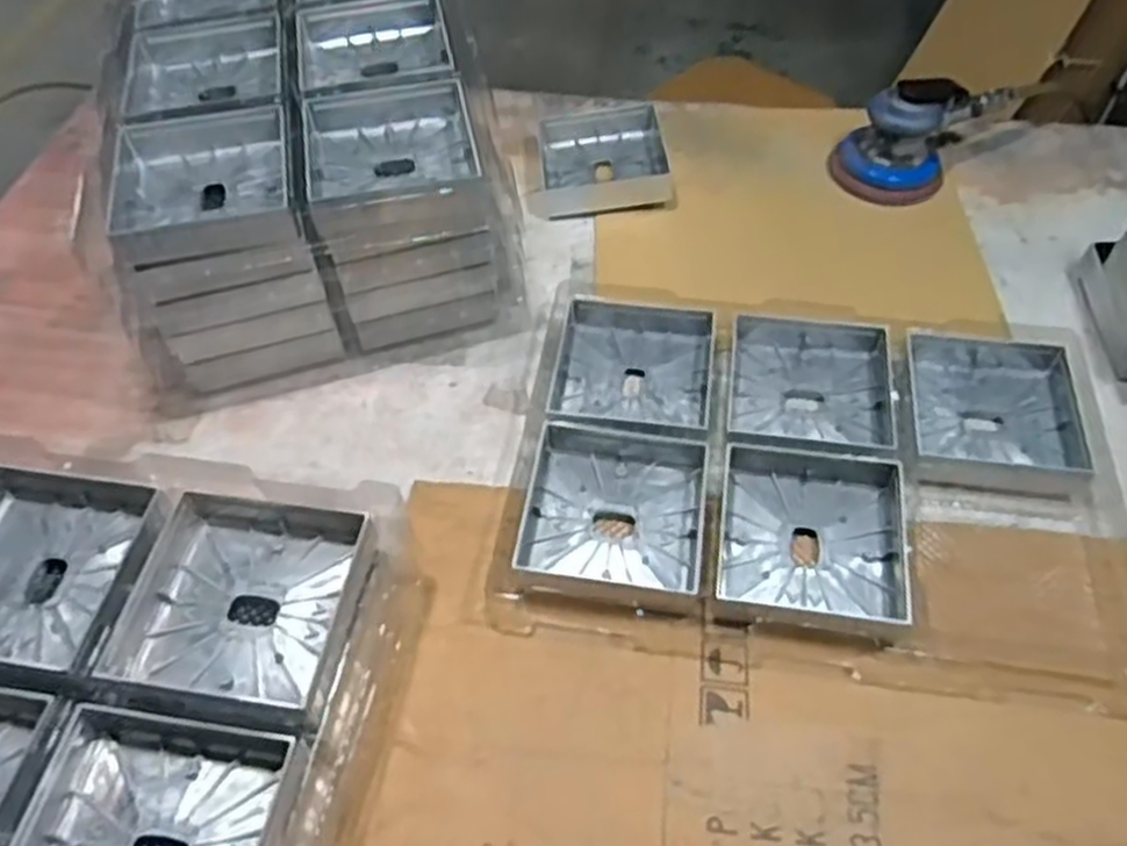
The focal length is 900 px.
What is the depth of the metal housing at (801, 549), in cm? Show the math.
Edges: (719, 540), (907, 539)
Real size ≈ 14.2 cm
Size in pixels = sqrt((907 - 719)^2 + (540 - 539)^2) = 188 px
Distance = focal length * real size / size in pixels = 900 * 14.2 / 188 = 68.0 cm
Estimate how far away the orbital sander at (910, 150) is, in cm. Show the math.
Edges: (829, 175), (1028, 94)
Real size ≈ 23.4 cm
Size in pixels = sqrt((1028 - 829)^2 + (175 - 94)^2) = 215 px
Distance = focal length * real size / size in pixels = 900 * 23.4 / 215 = 98.0 cm
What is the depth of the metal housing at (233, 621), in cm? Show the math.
Edges: (141, 573), (352, 623)
Real size ≈ 13.8 cm
Size in pixels = sqrt((352 - 141)^2 + (623 - 573)^2) = 217 px
Distance = focal length * real size / size in pixels = 900 * 13.8 / 217 = 57.2 cm
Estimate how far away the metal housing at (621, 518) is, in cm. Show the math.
Edges: (527, 495), (700, 519)
Real size ≈ 13.5 cm
Size in pixels = sqrt((700 - 527)^2 + (519 - 495)^2) = 175 px
Distance = focal length * real size / size in pixels = 900 * 13.5 / 175 = 69.4 cm
